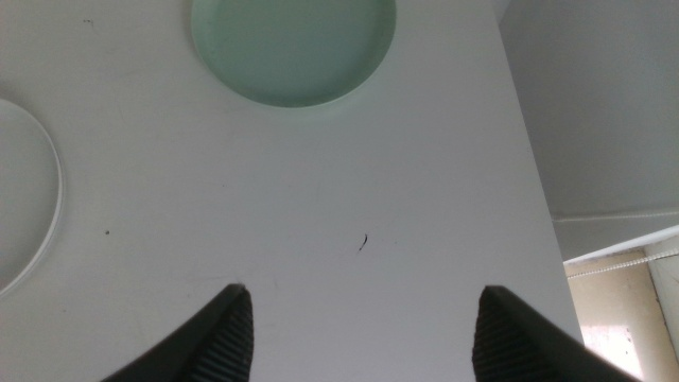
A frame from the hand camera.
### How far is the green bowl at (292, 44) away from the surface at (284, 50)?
0.4 inches

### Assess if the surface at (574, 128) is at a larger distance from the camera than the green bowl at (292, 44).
yes

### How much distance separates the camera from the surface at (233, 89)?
17.1 inches

